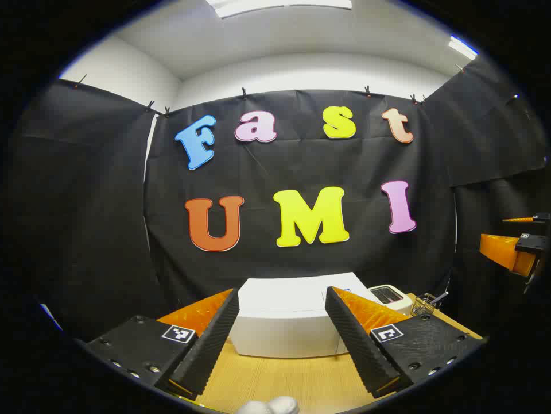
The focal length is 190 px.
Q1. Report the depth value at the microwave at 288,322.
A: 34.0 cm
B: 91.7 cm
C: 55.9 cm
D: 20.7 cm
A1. A

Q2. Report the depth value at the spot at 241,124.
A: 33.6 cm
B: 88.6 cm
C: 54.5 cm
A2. B

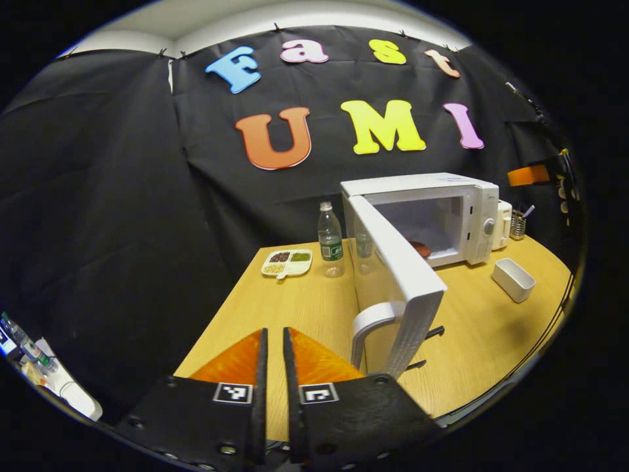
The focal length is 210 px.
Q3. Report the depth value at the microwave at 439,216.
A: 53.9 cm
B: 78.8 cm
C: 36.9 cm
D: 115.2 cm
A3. A

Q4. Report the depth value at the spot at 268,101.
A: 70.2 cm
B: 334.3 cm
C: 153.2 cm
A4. A

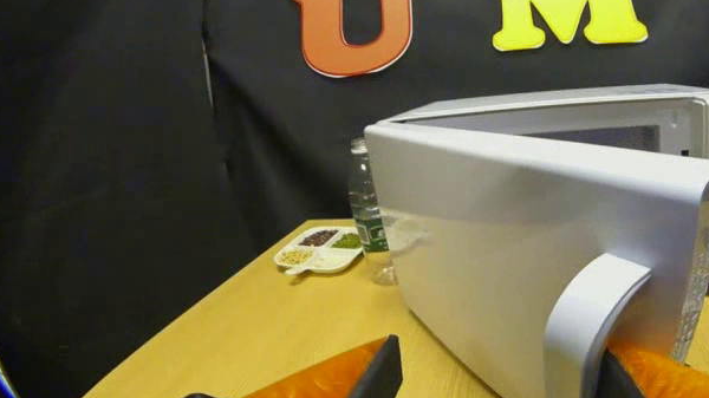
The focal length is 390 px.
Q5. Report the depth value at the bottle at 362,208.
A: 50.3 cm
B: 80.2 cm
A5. A

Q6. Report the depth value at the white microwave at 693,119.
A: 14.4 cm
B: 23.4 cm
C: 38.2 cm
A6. B

